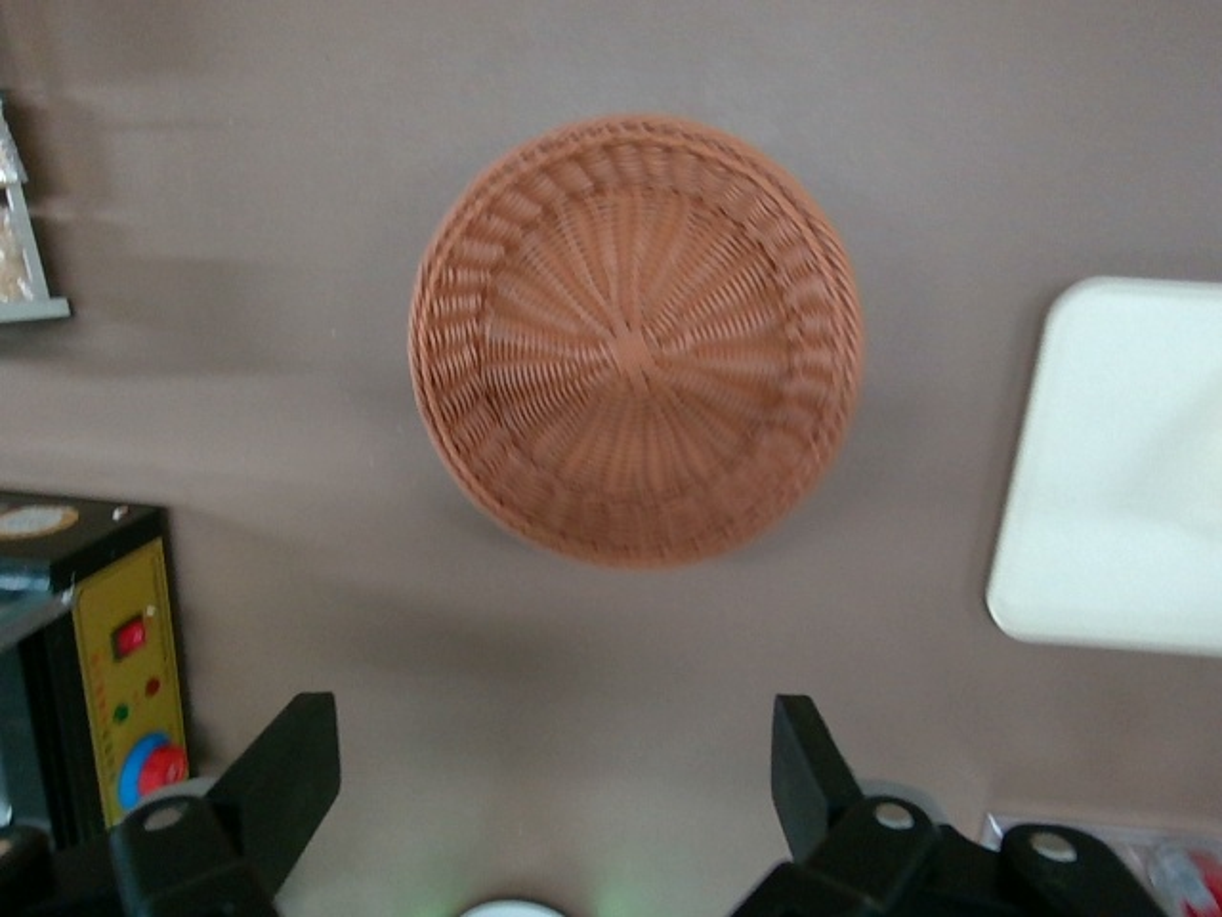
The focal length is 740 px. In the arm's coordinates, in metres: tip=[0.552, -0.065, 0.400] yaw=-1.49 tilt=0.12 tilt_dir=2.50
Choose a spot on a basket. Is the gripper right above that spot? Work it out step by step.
Basket: pixel (634, 335)
Spot straight below the gripper: (638, 405)
Offset right in the image ≈ -0.003 m
Offset up in the image ≈ 0.049 m
Image right, in the arm's axes = (cos(yaw), sin(yaw)) = (cos(-1.49), sin(-1.49)) = (0.081, -0.997)
Image up, in the arm's axes = (-sin(yaw), cos(yaw)) = (0.997, 0.081)
Move = offset right × image right + offset up × image up = -0.003 × (0.081, -0.997) + 0.049 × (0.997, 0.081) = (0.049, 0.007) m
New position = tip + move = (0.552, -0.065) + (0.049, 0.007) = (0.601, -0.058) m
Distance to move = √(0.049² + 0.007²) = 0.049 m
Lined up (within 0.02 m)? 0.049 ≥ 0.02, so no
